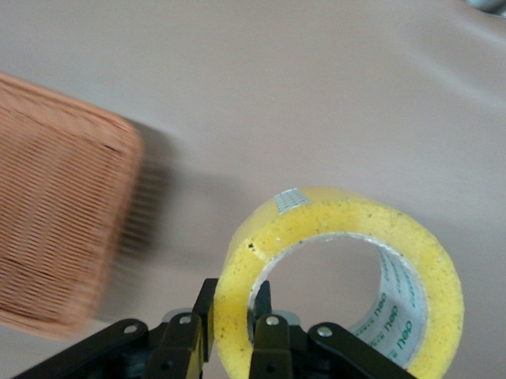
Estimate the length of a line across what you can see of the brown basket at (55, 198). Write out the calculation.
Physical span ≈ 24.6 cm
Opposite edges: (71, 98), (71, 335)
Span in pixels = 335 - 98 = 237 px
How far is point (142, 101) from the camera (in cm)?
36.2
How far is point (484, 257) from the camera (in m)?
0.374
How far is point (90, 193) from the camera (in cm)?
36.5
